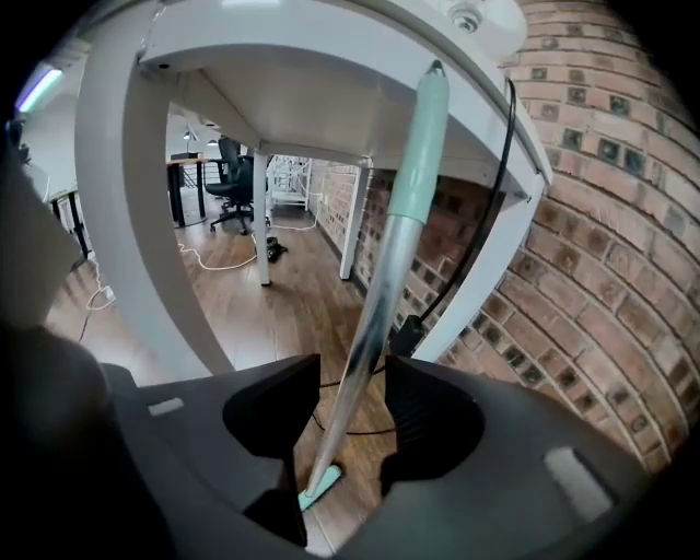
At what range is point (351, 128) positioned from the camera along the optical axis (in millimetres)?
335

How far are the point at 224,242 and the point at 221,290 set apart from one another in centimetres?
72.8

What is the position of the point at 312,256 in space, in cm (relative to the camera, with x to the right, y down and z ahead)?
(-31.0, -15.5, 130.3)

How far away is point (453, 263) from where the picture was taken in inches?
17.27

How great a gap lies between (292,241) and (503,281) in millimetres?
1536

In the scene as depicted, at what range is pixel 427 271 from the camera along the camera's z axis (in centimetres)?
53.3

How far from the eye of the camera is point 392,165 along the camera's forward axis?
54.6 centimetres

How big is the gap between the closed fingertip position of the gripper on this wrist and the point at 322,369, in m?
0.564

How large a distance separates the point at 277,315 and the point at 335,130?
0.767 m

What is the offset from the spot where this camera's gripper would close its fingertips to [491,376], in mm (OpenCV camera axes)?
(379, 215, 212)

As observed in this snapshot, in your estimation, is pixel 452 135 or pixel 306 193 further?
pixel 306 193

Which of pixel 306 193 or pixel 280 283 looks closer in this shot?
pixel 280 283

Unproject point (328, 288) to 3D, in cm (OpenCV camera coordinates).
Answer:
(-13.6, 7.6, 100.2)

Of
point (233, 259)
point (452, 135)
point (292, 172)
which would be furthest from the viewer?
point (292, 172)

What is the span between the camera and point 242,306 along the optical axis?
0.740m

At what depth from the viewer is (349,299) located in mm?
947

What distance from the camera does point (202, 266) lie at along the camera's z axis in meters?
0.926

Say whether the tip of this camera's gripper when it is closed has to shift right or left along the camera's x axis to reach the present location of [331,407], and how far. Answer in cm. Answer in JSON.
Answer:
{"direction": "left", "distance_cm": 5.5}

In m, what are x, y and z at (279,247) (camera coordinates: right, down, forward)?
(-0.564, -0.222, 1.239)

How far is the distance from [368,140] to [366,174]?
0.371 meters

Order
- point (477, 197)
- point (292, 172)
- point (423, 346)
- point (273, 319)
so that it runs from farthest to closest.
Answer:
point (292, 172) → point (273, 319) → point (423, 346) → point (477, 197)

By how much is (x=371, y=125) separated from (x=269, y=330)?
2.614ft

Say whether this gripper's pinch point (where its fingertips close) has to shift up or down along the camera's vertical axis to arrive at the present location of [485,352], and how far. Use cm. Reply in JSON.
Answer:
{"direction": "down", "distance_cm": 15.2}

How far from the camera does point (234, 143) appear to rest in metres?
1.481

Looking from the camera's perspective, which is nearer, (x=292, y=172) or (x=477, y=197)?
(x=477, y=197)

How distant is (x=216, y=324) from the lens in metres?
0.615

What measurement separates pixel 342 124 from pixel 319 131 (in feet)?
0.429
